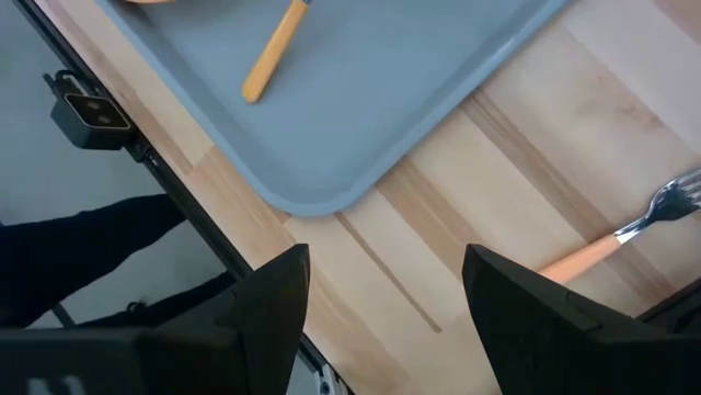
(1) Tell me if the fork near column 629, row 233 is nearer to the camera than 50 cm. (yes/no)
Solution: Yes.
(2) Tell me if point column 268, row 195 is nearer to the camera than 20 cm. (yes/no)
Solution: No.
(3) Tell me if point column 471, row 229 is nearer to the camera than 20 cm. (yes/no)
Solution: No.
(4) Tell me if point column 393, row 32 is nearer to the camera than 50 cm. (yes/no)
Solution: Yes.
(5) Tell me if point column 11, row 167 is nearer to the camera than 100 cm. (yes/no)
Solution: No.
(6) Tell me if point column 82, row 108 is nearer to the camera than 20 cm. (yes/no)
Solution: No.
